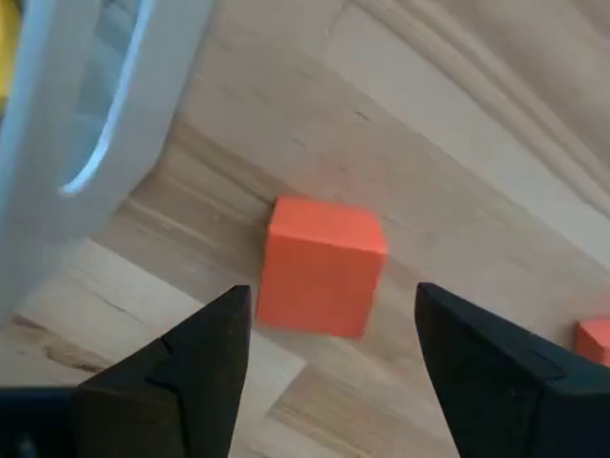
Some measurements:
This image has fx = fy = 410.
**The red cube located at (323, 266) is how far from the spot at (13, 50)?
1) 9.7 cm
2) 4.2 cm
3) 6.4 cm
4) 2.8 cm**
1

**The spot at (460, 419) vs the spot at (595, 262): is the first one nearer the camera?
1) Yes
2) No**
1

**Less than 5 cm between the lens and the red cube located at (323, 266)?
1) No
2) Yes**
1

